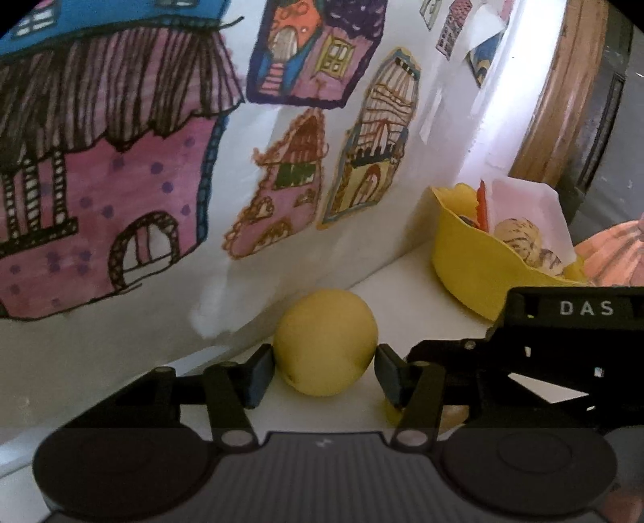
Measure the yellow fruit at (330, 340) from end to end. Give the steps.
True size ≈ 5.2 cm
Edges: (279, 368), (373, 317)
Apparent size = √((373 - 279)² + (368 - 317)²) = 107 px
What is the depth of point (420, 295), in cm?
29.4
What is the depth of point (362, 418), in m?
0.16
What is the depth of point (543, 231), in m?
0.27
